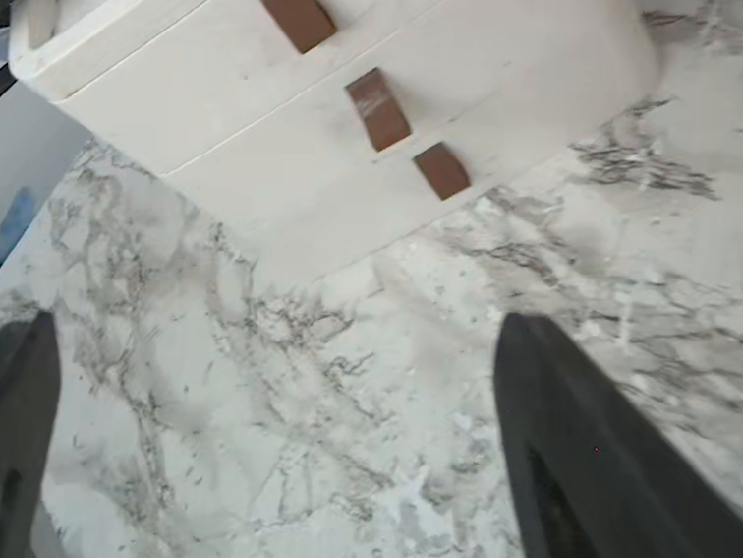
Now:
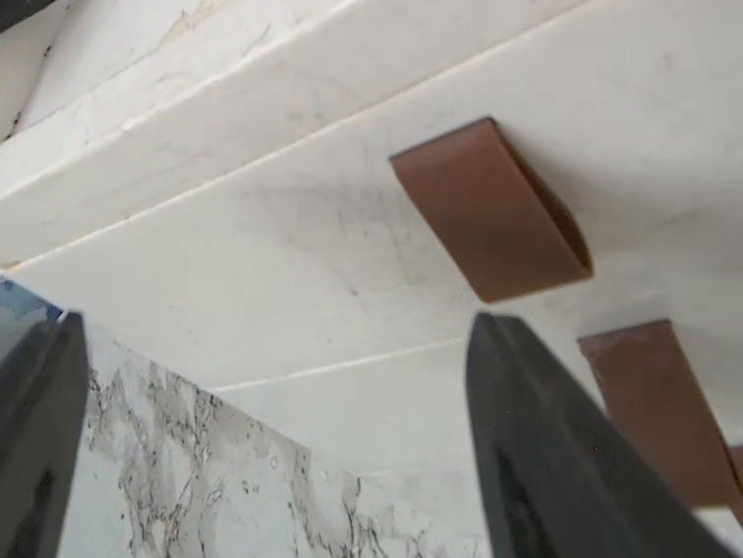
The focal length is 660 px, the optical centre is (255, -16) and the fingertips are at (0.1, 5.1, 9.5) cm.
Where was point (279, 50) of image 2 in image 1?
out of view
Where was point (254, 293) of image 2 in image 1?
[191, 91]
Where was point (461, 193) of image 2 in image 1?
[287, 6]
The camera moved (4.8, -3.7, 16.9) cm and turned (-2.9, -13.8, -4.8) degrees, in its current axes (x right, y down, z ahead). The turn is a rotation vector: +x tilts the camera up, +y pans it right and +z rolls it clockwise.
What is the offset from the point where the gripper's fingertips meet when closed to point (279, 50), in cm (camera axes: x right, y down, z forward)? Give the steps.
Match in image 1: out of view, so can't triangulate
Depth: about 10.7 cm
Right of the camera = (x - centre x) * depth / focal length = (279 - 255) * 10.7 / 660 = 0.4 cm
Down from the camera = (y - centre y) * depth / focal length = (50 - (-16)) * 10.7 / 660 = 1.1 cm
From the fingertips = (right, down, depth) - fingertips = (0.4, 1.1, 10.7) - (0.1, 5.1, 9.5) = (0.3, -4.0, 1.2) cm
Between the fingers? no
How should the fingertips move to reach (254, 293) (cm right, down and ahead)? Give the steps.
Match in image 1: (191, 91)
Lens distortion: small
Corrected for the turn = (191, 91) rotated by (2.9, 13.8, 4.8) degrees = (343, 58)
Shift in y = 58 - 293 = -235 px
Pixels from centre = 58 - (-16) = 74 px
Depth = (focal length * move down - pixels from centre * move ahead) / shift = (660 * (-3.7) - 74 * 16.9) / (-235) = (-2442 - 1250.6) / (-235) = -3692.6 / (-235) = 15.7 cm
Right of the camera: about 0.0 cm
Down from the camera: about 6.8 cm
From the fingertips = (right, down, depth) - fingertips = (0.0, 6.8, 15.7) - (0.1, 5.1, 9.5) = (-0.1, 1.7, 6.2) cm
Between the fingers? no
